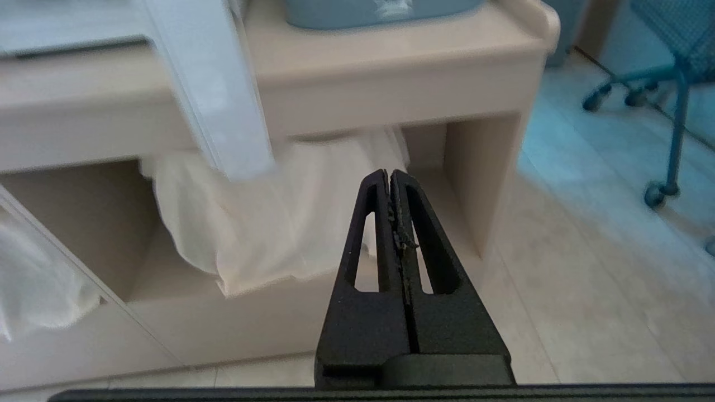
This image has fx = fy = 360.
please estimate depth for the surface at (460,239)
Report lengths in cm. No need to be exact. Tell me briefly. -> Roughly 85 centimeters.
Tell me the distance between the camera and the surface at (609,275). Report lengths in cm. No need to be exact. Tell me briefly. -> 119 centimeters or so.
Depth estimate for the surface at (573,70), please. Report lengths in cm. No need to be exact. Tell me briefly. -> 210 centimeters.
Find the distance between the surface at (16,255) and the camera. Report lengths in cm. No need to be exact. Tell me briefly. -> Depth: 77 centimeters.
In this picture, how far from the camera is the surface at (110,202)? Report lengths in cm. No need to be exact. Answer in a sentence. -> I'd say 80 centimeters.
Work out how far the surface at (573,70) is from the surface at (110,202). Report lengths in cm. No need to be exact. Tell me briefly. -> ~236 centimeters
